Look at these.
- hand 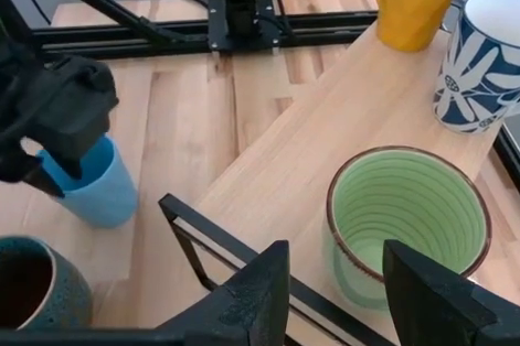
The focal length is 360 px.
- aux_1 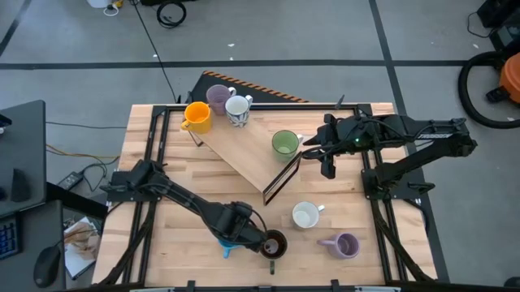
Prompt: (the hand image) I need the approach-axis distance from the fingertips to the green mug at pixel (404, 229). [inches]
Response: 5.2 in

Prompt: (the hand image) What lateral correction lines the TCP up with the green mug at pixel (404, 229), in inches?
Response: 2.3 in to the right

